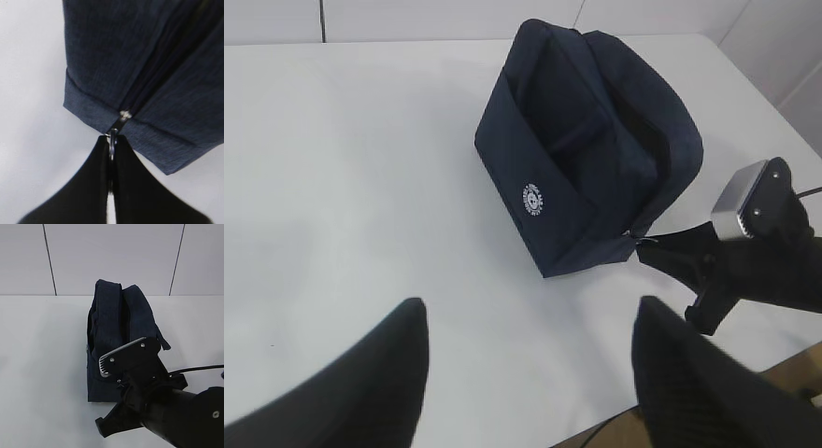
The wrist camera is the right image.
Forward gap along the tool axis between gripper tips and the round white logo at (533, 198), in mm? 356 mm more.
